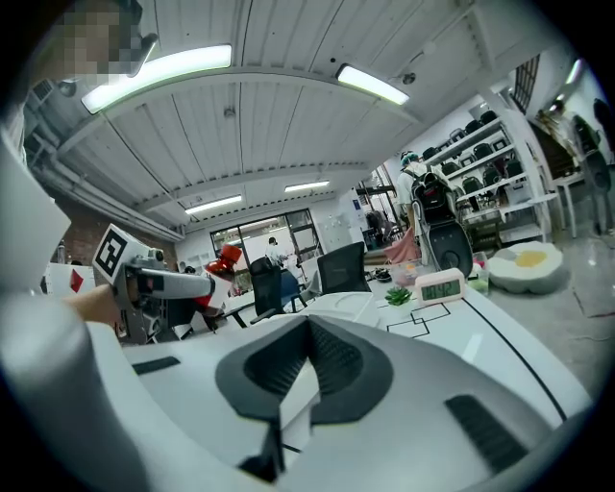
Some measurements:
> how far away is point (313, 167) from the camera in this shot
It's about 10.1 feet away.
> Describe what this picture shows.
A fisheye view from a gripper shows a white table in a busy workshop or office with chairs, shelves, people and long ceiling lights.
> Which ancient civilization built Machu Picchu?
The Inca
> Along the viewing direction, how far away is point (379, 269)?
About 8.9 feet from the camera.
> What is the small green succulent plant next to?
The green plant is next to a pink digital clock on the white table.
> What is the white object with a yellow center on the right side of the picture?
A cushion that looks like a fried egg
